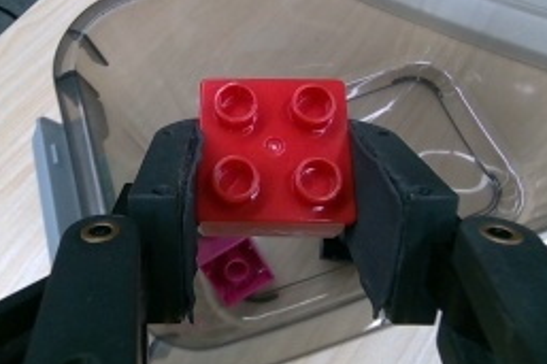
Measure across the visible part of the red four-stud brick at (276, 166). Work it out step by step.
Actual size ≈ 3.6 cm
Edges: (276, 79), (276, 233)
Size in pixels = 233 - 79 = 154 px
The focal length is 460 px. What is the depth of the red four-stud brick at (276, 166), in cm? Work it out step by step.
Distance = focal length × actual size / size in pixels = 460 × 3.6 / 154 = 10.8 cm
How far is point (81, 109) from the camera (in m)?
0.192
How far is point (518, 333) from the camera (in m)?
0.051
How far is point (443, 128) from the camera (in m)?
0.297
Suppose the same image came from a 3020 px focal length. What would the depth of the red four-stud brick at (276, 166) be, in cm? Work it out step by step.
Distance = focal length × actual size / size in pixels = 3020 × 3.6 / 154 = 70.6 cm
